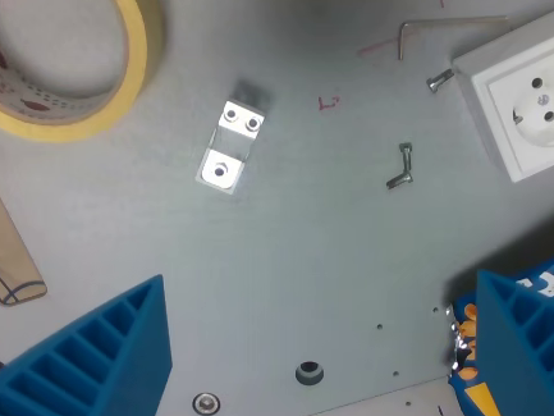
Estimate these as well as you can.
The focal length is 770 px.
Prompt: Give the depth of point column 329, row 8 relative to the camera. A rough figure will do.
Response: 0.41 m

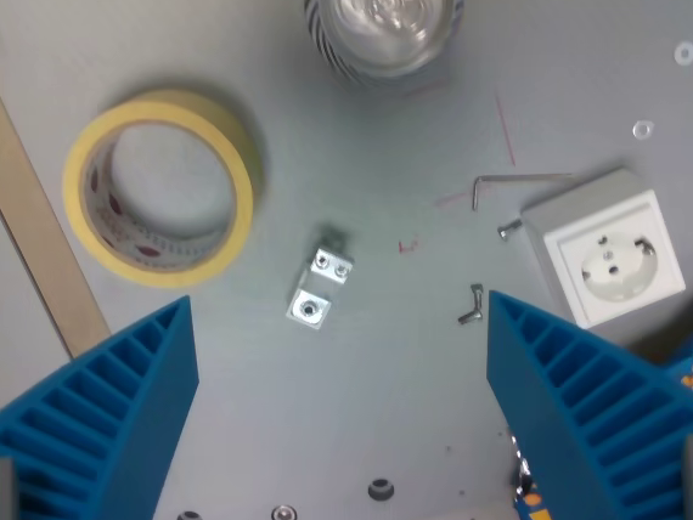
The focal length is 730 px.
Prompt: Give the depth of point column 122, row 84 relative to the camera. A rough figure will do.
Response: 0.41 m

